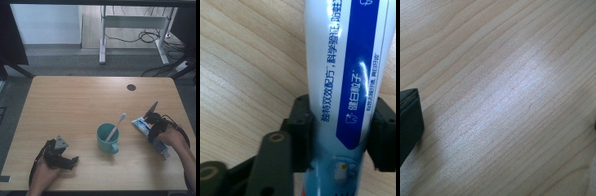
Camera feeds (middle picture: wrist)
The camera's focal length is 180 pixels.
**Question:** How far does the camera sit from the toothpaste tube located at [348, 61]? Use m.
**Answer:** Roughly 0.064m from the viewpoint.

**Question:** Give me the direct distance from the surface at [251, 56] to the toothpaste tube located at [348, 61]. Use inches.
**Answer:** Looks like 2.6in.

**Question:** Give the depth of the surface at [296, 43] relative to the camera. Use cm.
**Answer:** About 10.4cm.

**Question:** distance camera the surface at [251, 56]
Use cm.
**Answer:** Roughly 11.0cm from the viewpoint.

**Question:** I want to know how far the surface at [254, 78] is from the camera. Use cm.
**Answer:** 11.4cm or so.

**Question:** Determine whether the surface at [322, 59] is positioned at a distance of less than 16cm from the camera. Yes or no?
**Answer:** Yes.

